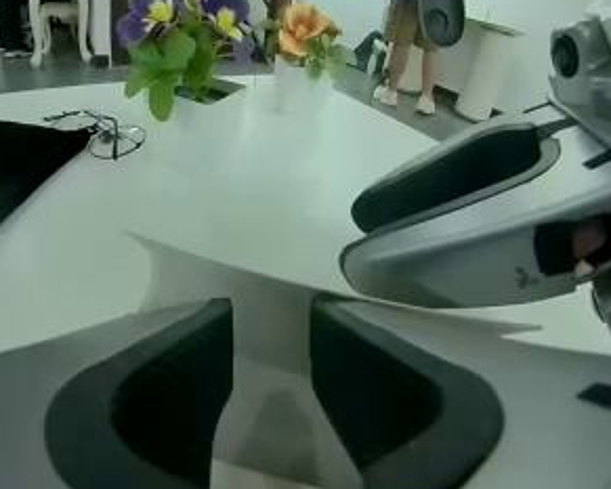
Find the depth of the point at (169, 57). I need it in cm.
15.7
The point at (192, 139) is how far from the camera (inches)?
8.6
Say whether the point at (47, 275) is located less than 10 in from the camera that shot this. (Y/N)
Y
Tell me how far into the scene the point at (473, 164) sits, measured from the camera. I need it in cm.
14.2
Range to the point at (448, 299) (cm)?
10.6
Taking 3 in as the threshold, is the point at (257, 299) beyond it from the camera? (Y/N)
Y
